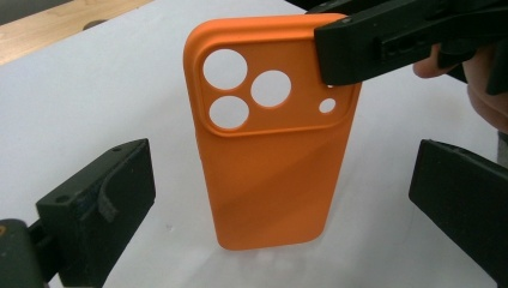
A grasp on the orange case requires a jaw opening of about 7.2 centimetres.
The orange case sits 12.8 centimetres from the camera.
